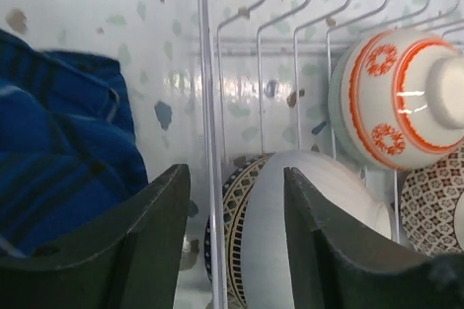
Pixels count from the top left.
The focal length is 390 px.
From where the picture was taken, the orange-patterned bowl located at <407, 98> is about 10.1 inches away.
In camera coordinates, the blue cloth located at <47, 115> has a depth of 6.9 inches.
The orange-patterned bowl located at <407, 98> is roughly 4.1 inches across.
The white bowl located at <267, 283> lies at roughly 8.2 inches from the camera.
